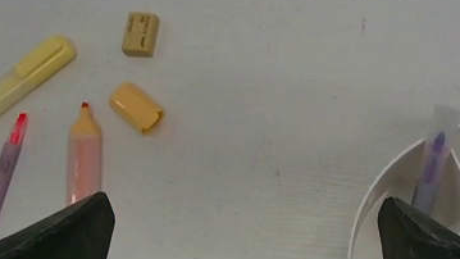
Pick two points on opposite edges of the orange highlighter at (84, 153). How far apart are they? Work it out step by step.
Actual size: about 2.5 cm
Opposite edges: (68, 153), (101, 153)
Apparent size = 101 - 68 = 33 px
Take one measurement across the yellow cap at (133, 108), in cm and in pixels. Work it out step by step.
Actual size: about 2.3 cm
Opposite edges: (124, 118), (147, 95)
Apparent size = sqrt((147 - 124)^2 + (118 - 95)^2) = 33 px
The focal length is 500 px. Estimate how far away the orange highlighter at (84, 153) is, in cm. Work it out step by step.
Depth = focal length * actual size / apparent size = 500 * 2.5 / 33 = 37.9 cm
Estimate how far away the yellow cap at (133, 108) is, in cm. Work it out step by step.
Depth = focal length * actual size / apparent size = 500 * 2.3 / 33 = 34.8 cm
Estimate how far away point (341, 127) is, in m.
0.36
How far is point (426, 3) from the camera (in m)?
0.38
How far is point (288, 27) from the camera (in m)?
0.38
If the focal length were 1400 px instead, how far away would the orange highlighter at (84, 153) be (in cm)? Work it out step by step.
Depth = focal length * actual size / apparent size = 1400 * 2.5 / 33 = 106.1 cm
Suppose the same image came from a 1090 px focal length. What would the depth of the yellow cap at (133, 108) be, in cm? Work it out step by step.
Depth = focal length * actual size / apparent size = 1090 * 2.3 / 33 = 76.0 cm
